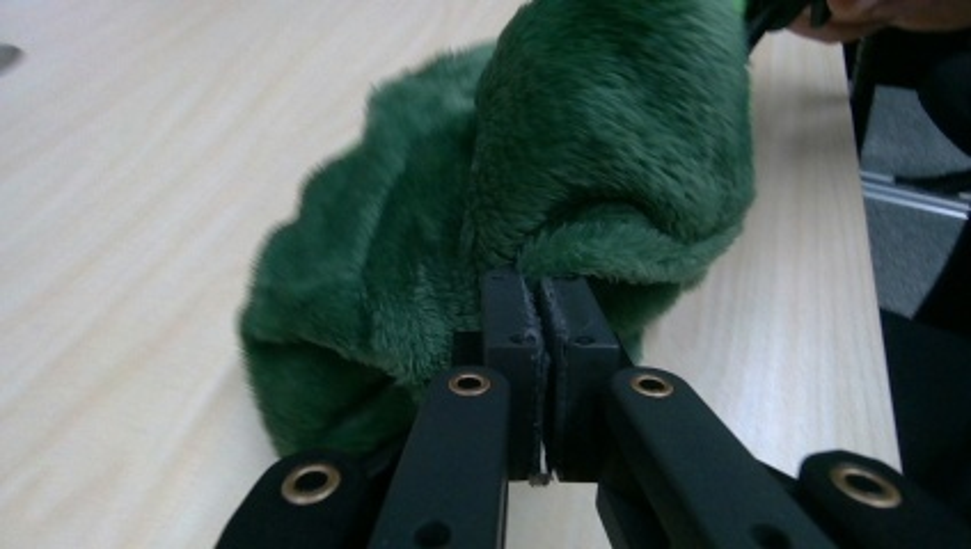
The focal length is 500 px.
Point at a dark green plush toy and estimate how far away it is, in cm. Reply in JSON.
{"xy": [550, 154], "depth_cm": 9.4}
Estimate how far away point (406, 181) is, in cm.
13.7
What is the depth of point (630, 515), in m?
0.068
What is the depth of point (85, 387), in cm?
17.8
